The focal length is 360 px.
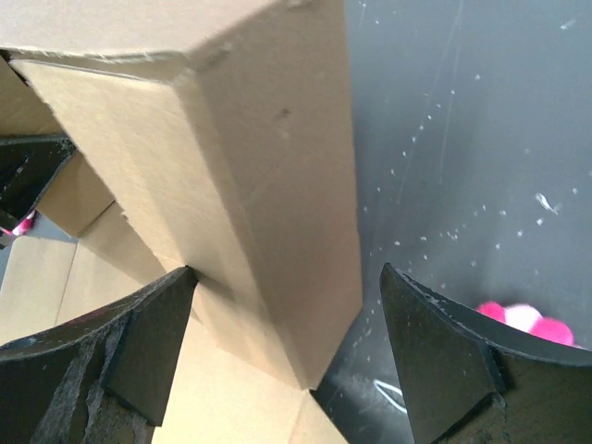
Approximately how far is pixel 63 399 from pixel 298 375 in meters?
0.131

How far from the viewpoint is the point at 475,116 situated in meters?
0.218

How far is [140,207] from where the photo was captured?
0.441 ft

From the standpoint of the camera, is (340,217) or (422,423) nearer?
(422,423)

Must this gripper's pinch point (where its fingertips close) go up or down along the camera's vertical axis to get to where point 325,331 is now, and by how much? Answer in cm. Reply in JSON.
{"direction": "down", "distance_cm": 3.6}

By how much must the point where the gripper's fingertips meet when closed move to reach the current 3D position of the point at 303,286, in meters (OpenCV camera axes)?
(0.007, 0.005, 0.001)

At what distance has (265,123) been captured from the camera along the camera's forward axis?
96 mm

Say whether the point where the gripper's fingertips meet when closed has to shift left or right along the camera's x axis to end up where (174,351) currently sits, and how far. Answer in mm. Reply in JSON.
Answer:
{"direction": "left", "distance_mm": 38}

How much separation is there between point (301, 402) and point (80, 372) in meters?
0.181

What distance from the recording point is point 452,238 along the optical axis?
8.28 inches

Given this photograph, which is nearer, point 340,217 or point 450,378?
point 450,378

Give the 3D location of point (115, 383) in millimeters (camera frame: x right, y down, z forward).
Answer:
(-42, 37, 83)

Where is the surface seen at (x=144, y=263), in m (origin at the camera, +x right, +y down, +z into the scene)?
(-0.129, 0.033, 0.309)

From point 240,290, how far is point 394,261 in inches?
4.72

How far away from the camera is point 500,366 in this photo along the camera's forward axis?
0.215ft

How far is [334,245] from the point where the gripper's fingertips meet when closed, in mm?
26

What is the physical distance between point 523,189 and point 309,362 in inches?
5.90

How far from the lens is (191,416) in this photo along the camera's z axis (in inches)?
10.20

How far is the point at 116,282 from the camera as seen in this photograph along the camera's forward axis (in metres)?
0.321

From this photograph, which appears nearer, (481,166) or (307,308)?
(307,308)

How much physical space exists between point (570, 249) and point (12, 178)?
35.4cm

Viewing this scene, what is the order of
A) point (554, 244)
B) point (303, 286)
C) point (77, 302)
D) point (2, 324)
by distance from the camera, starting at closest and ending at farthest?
point (303, 286) < point (554, 244) < point (77, 302) < point (2, 324)

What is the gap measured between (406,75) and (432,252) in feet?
0.399

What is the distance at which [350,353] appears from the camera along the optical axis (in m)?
0.223

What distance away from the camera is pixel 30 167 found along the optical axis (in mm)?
264

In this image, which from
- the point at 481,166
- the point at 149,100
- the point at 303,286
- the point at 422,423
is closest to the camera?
the point at 149,100

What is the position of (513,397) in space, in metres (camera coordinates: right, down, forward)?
(0.037, 0.030, 0.062)
